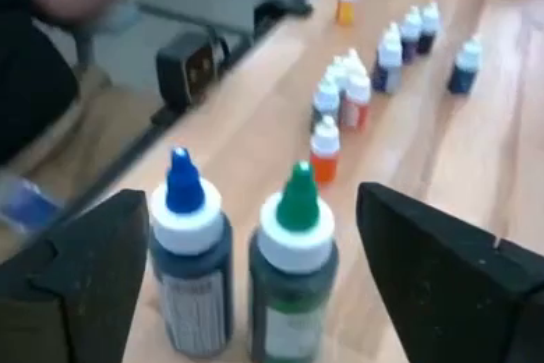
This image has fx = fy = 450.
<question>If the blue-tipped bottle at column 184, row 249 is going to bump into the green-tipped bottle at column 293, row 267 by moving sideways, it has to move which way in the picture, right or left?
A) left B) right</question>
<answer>B) right</answer>
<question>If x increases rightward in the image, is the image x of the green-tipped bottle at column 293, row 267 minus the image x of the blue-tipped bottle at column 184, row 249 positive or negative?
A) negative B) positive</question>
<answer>B) positive</answer>
